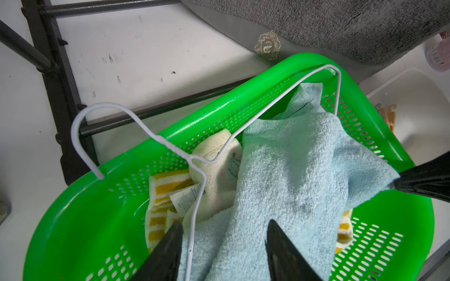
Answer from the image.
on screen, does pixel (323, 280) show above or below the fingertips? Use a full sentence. In the photo, pixel (323, 280) is below the fingertips.
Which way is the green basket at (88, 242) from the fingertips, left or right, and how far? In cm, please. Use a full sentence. The left-right offset of the green basket at (88, 242) with respect to the end effector is 12.2 centimetres to the left.
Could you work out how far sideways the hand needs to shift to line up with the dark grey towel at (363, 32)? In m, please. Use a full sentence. Relative to the jaws, the side-to-side position of the dark grey towel at (363, 32) is 0.196 metres to the right.
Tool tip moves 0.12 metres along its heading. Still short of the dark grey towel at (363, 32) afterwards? Yep.
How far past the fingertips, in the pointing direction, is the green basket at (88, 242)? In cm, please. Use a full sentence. The gripper's remaining advance to be level with the green basket at (88, 242) is 2.4 centimetres.
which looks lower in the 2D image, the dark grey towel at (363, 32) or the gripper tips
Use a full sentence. The gripper tips are lower in the 2D image.
